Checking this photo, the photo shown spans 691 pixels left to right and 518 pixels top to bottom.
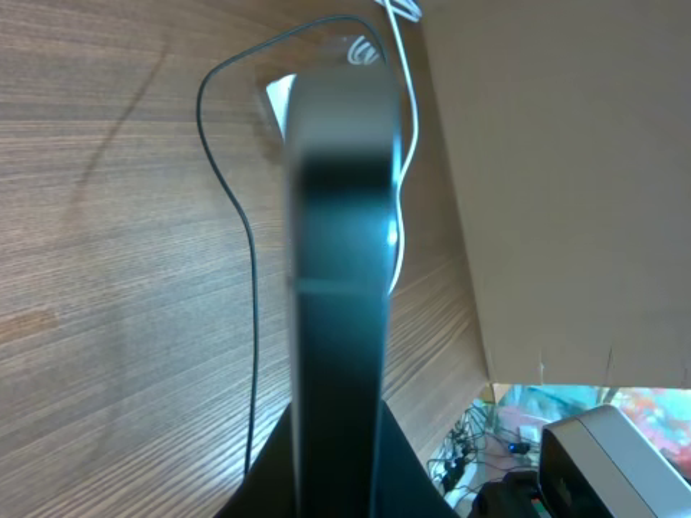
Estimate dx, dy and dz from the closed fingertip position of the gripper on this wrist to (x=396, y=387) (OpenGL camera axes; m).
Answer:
(0.081, -0.164, -0.622)

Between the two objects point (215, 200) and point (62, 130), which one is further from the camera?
point (215, 200)

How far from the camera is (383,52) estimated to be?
78.5 cm

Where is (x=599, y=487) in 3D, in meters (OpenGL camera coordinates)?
(0.072, -0.064, -0.132)

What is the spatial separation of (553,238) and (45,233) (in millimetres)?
788

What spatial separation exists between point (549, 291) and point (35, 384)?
0.82 meters

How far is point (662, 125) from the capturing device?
71.6 cm

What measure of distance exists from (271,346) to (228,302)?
7.7 centimetres

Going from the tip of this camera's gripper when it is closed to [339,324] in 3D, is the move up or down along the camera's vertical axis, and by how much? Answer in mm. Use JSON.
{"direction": "up", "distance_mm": 26}

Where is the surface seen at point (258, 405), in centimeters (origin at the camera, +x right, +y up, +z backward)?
(-9.5, -15.9, -50.4)

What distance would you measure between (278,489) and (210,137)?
1.573 ft

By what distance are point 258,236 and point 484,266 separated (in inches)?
22.27

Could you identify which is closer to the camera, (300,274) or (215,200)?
(300,274)

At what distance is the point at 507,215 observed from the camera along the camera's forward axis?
893mm

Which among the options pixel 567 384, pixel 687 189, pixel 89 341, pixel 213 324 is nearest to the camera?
pixel 89 341

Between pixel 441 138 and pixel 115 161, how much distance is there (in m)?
0.66

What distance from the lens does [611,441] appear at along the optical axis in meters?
0.14

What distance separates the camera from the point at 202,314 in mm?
460

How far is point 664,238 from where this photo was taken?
751mm

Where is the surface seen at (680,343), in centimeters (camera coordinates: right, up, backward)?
(55.3, -13.9, -77.5)

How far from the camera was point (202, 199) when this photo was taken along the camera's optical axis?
1.559ft

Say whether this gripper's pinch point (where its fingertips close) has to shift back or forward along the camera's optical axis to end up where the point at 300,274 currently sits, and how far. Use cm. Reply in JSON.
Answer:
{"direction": "back", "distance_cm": 4.0}

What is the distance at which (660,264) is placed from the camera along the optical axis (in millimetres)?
763

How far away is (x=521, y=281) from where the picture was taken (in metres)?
0.91

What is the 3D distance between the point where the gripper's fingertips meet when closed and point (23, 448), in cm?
34.6

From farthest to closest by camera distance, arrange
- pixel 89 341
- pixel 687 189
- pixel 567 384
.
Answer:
pixel 567 384 > pixel 687 189 > pixel 89 341

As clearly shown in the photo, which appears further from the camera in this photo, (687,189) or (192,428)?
(687,189)
